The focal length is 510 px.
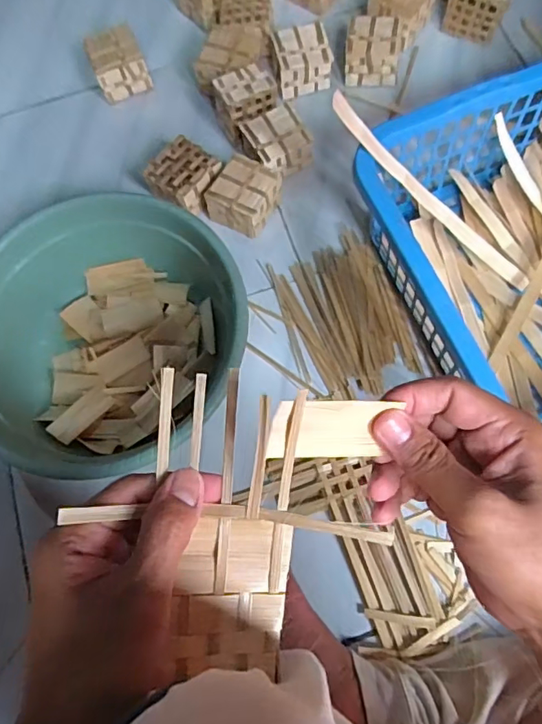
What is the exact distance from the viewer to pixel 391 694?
45.6 cm

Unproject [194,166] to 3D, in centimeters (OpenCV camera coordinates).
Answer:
(-9.4, -23.9, 62.6)

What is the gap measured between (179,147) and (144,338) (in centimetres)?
24.6

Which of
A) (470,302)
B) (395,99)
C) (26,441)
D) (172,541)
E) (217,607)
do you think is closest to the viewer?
(172,541)

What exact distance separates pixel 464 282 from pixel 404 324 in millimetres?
87

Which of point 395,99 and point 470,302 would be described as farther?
point 395,99

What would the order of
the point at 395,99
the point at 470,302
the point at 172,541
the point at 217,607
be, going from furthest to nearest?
the point at 395,99
the point at 470,302
the point at 217,607
the point at 172,541

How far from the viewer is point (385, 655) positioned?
0.498 metres

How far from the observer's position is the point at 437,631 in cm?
50.9

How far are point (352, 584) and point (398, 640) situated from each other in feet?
0.220

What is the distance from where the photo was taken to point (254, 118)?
2.118 ft

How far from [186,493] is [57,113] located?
69.4 cm

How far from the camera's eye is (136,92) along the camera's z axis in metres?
0.714

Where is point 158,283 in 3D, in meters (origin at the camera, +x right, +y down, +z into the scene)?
(-0.137, -0.096, 0.624)

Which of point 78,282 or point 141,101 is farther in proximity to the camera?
point 141,101

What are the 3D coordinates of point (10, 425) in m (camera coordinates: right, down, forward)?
(-0.264, 0.064, 0.518)

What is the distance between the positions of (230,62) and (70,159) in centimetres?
25.4

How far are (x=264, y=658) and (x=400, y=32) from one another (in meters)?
0.758

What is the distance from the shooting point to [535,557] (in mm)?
217

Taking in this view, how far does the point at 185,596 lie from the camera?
0.245 m

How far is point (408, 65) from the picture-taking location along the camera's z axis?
0.722 metres

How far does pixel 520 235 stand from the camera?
1.993ft
